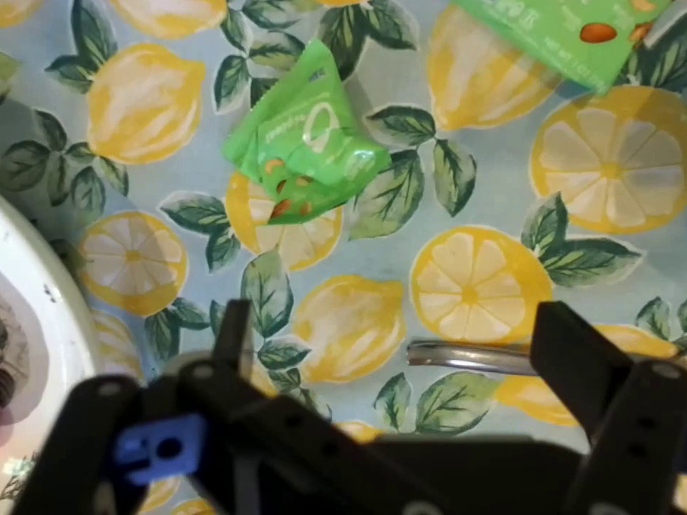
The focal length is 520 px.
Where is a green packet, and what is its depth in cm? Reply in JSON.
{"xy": [299, 149], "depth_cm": 27.4}
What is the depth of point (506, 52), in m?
0.27
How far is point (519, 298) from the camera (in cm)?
29.9
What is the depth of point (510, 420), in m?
0.32
